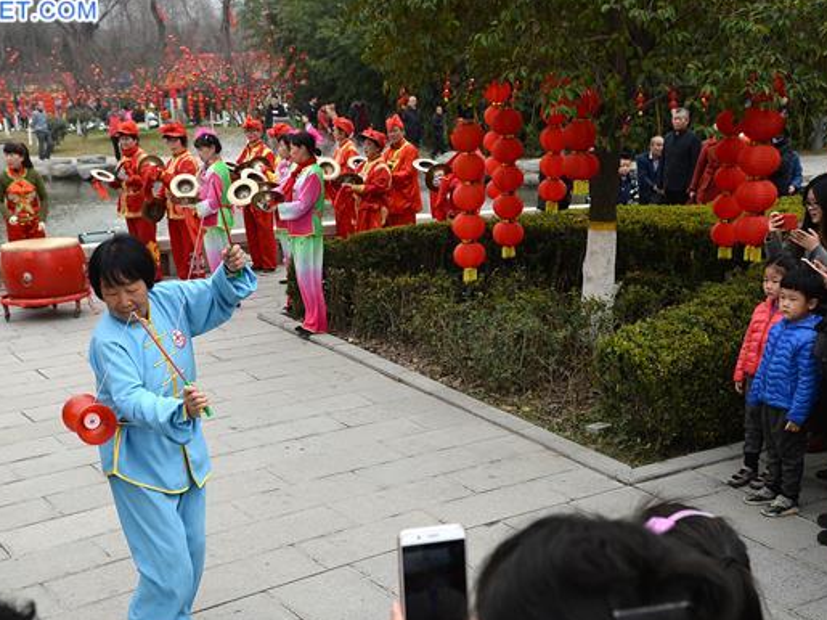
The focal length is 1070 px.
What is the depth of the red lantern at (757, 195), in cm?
718.8
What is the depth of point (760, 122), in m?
6.859
